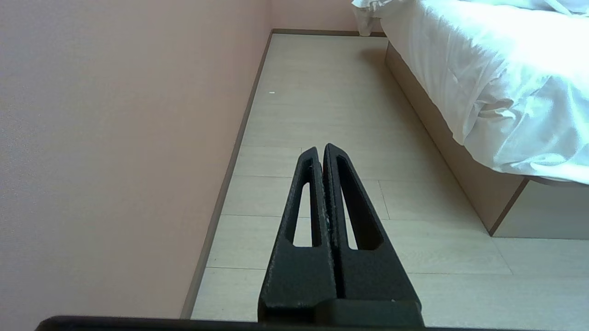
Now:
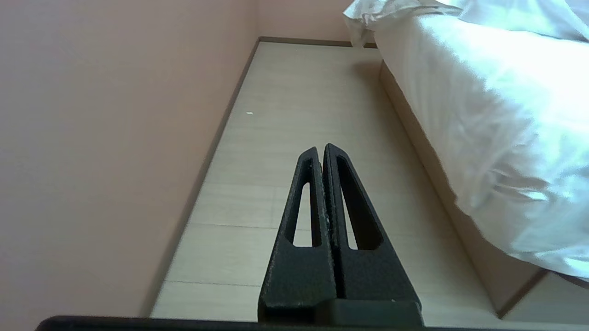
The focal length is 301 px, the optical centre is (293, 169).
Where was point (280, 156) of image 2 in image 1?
[302, 125]
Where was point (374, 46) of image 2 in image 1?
[380, 32]
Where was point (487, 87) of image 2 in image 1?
[473, 44]
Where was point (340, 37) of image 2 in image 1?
[349, 27]
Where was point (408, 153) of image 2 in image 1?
[414, 121]
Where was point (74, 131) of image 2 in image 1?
[180, 74]
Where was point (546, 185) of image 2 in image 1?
[513, 103]
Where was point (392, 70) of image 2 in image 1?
[398, 49]
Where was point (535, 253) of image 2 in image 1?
[511, 164]
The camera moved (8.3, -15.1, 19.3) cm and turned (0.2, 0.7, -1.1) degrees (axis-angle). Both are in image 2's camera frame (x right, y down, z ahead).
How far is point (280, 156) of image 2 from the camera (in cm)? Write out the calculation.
Same point in image 1: (302, 125)
Lens distortion: small
Corrected for the turn = (302, 125) rotated by (-0.2, -0.7, 1.1) degrees = (299, 126)
Parallax in y = 126 - 156 = -30 px
Pixels from centre = 126 - 169 = -43 px
Depth = (focal length * move down - pixels from centre * move ahead) / parallax = (301 * (-15.1) - (-43) * 19.3) / (-30) = (-4545.1 - (-829.9)) / (-30) = -3715.2 / (-30) = 123.8 cm
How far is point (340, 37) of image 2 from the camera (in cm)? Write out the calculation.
Same point in image 1: (349, 27)
Lens distortion: small
Corrected for the turn = (349, 27) rotated by (-0.2, -0.7, 1.1) degrees = (348, 30)
Parallax in x = 348 - 340 = 8 px, too small to triangulate
Depth by eye ≈ 243.0 cm
